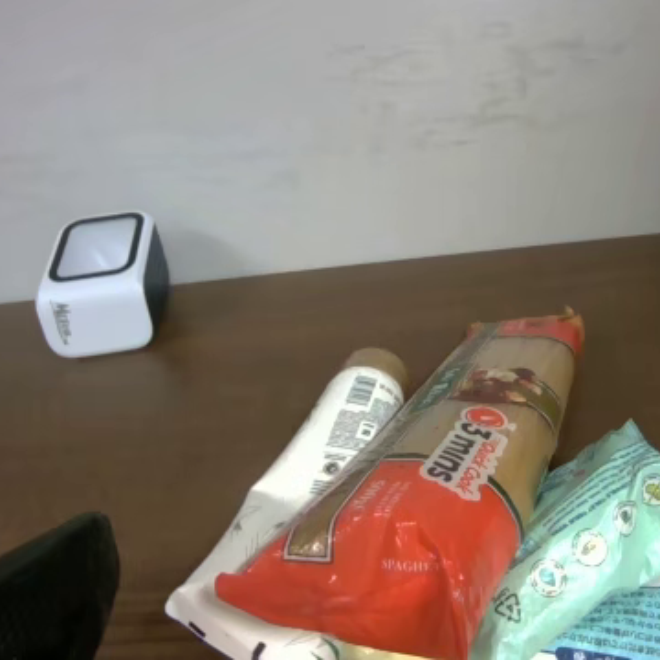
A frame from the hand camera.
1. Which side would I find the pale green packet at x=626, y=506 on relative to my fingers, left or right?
Right, no doubt.
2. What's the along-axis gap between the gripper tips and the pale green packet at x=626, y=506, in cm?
Around 12 centimetres forward.
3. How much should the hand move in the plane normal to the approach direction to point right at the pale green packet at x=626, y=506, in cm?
You'd move 9 centimetres right and 10 centimetres down.
